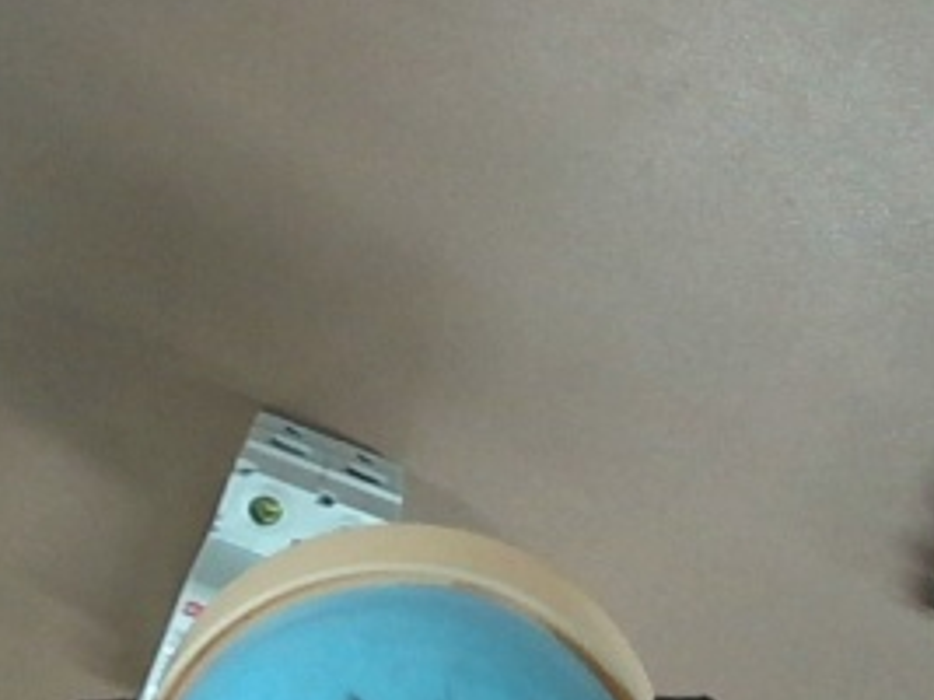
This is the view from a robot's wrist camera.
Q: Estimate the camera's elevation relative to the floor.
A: 0.301 m
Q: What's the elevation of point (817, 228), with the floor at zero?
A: 0.000 m
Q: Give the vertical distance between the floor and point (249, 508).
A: 0.042 m
